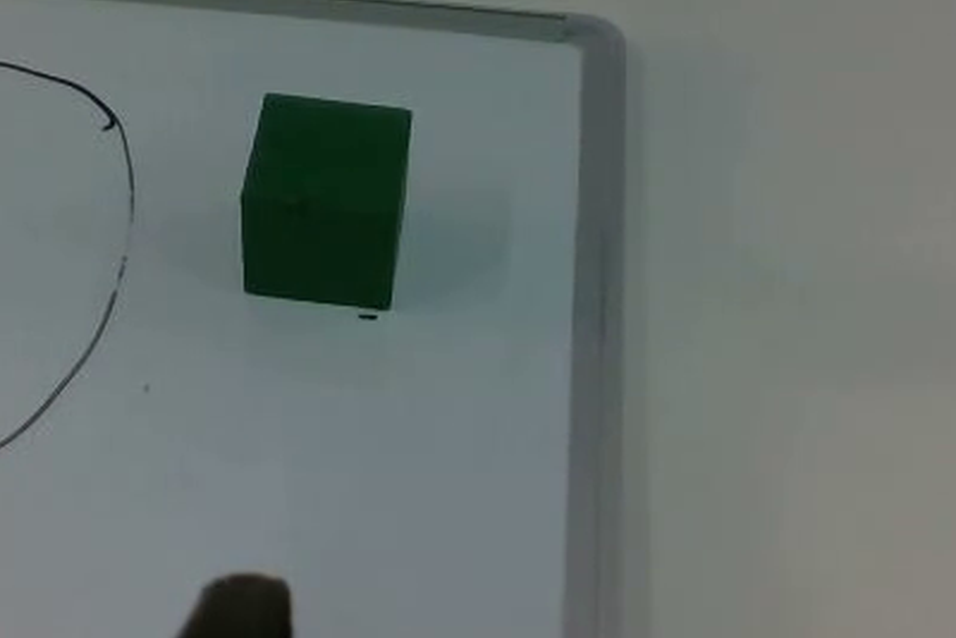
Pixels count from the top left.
Please work out how wide the green cube is.
5.0 centimetres
Compute the depth of the green cube in camera coordinates.
44.7 centimetres
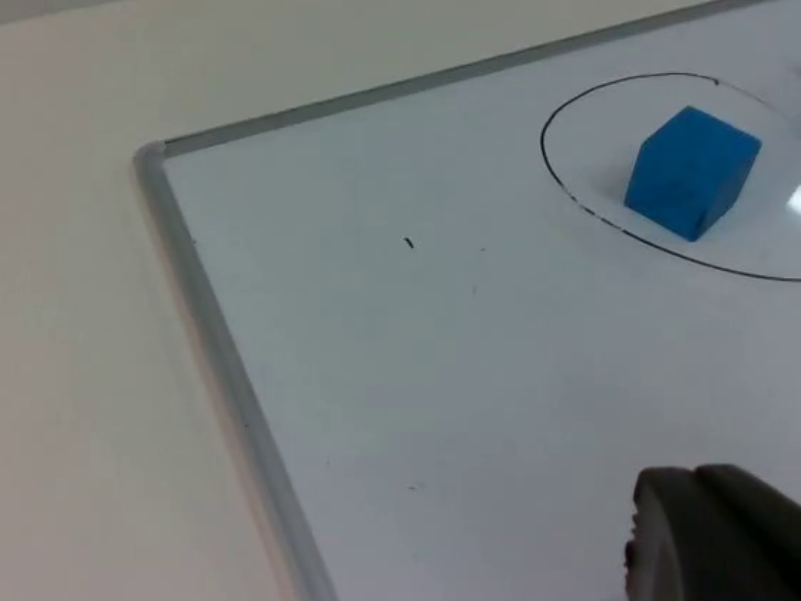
Please work out how wide the blue cube is.
6.7 centimetres
Compute the depth of the blue cube in camera coordinates.
50.3 centimetres
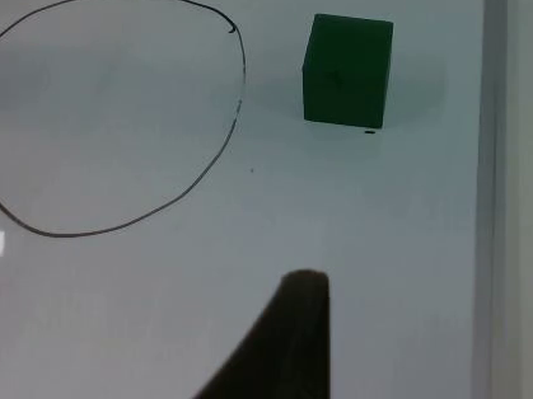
Compute the depth of the green cube in camera coordinates.
44.6 centimetres
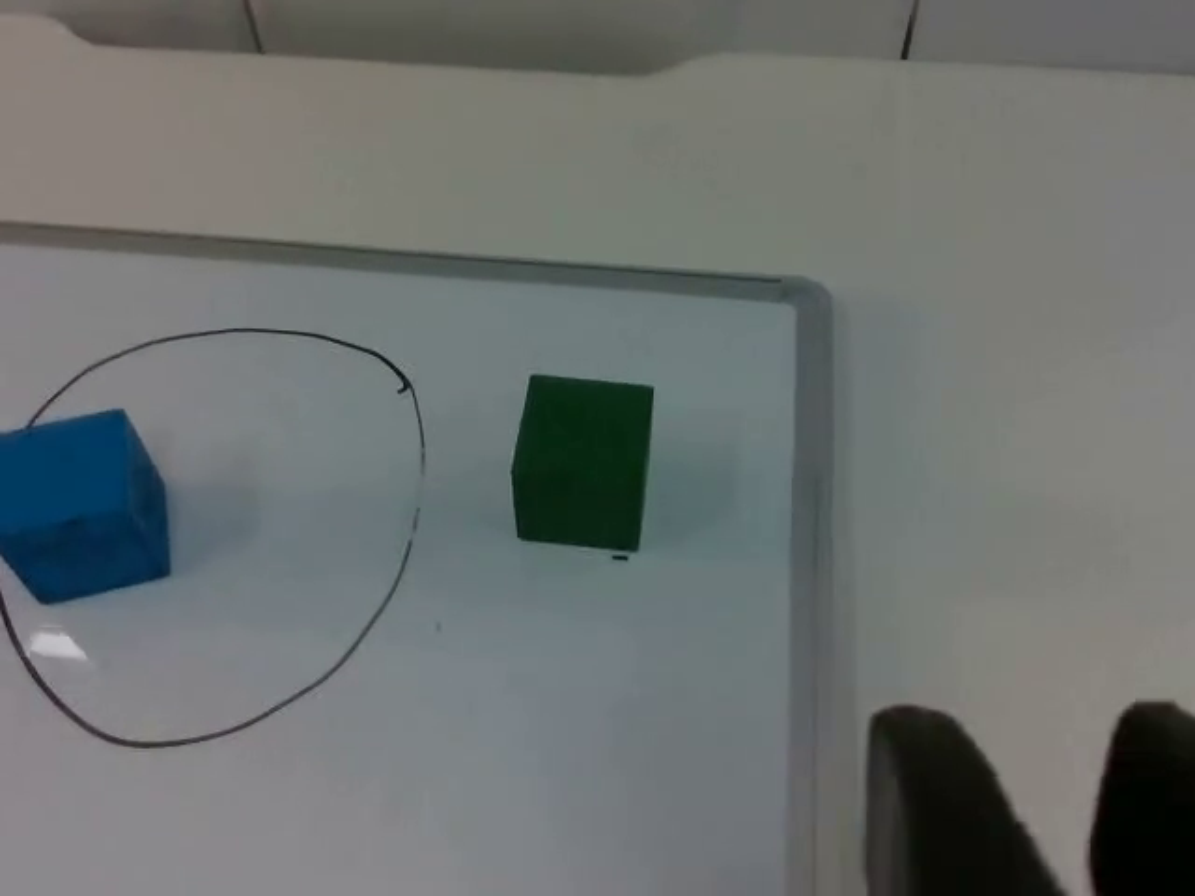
Compute the depth of the blue cube located at (79, 504) in camera coordinates.
40.9 centimetres
